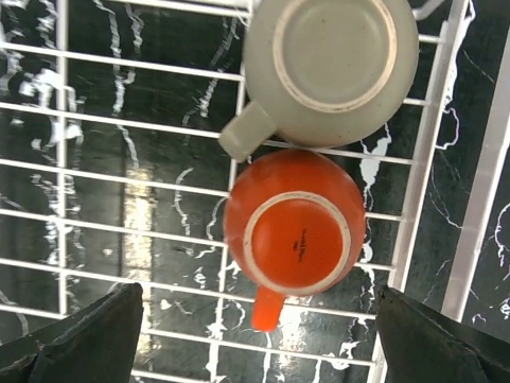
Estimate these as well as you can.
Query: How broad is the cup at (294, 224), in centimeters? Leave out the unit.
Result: 5.4
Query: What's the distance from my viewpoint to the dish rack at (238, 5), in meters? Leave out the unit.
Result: 0.220
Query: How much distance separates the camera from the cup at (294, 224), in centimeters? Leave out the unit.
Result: 14.7
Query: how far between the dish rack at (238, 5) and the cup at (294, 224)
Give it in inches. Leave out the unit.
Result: 5.6
